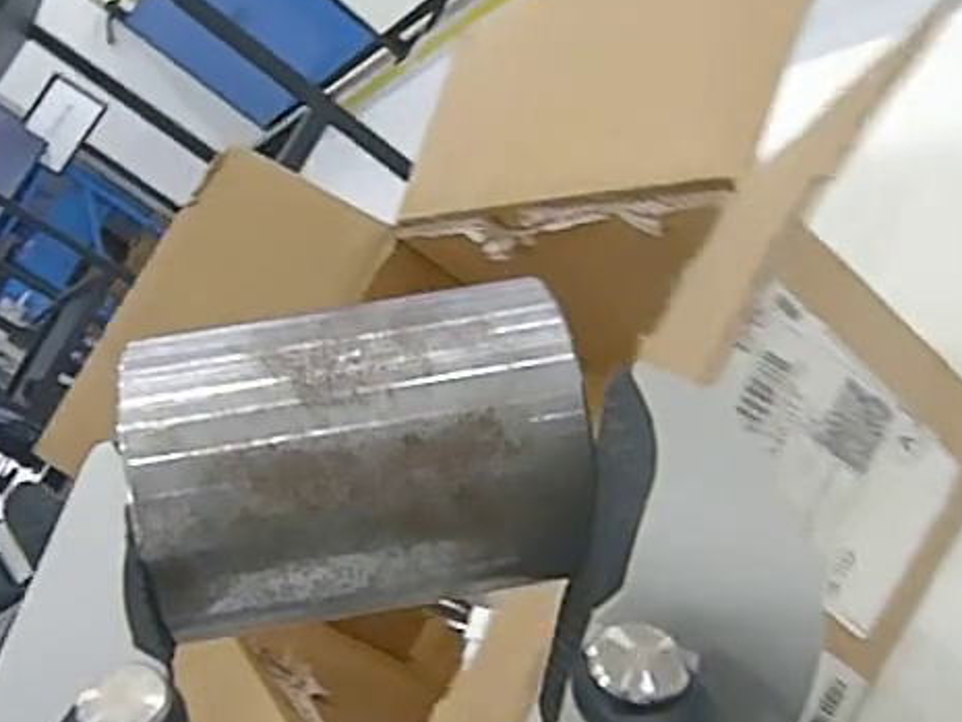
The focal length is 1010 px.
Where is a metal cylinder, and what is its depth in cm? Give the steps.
Location: (387, 454)
Edges: (131, 497), (586, 422)
Apparent size = sqrt((586 - 131)^2 + (497 - 422)^2) = 461 px
Actual size ≈ 5.0 cm
Depth = focal length * actual size / apparent size = 1010 * 5.0 / 461 = 11.0 cm
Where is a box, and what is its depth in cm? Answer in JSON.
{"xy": [590, 152], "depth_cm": 41.0}
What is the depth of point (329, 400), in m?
0.109
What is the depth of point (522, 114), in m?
0.484
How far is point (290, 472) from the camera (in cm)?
10.9
